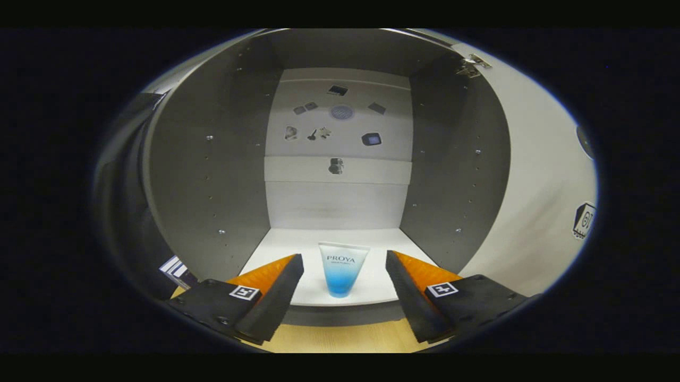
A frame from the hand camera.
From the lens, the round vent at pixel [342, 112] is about 41.5 centimeters away.
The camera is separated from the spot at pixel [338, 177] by 46.4 centimeters.
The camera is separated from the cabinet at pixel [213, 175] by 20.4 centimeters.
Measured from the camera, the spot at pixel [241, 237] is 29.5 centimeters away.
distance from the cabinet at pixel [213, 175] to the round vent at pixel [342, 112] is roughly 36.3 centimeters
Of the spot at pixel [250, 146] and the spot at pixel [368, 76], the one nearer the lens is the spot at pixel [250, 146].
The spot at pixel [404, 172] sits 47.4 centimeters from the camera.
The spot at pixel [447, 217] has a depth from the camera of 29.4 centimeters.
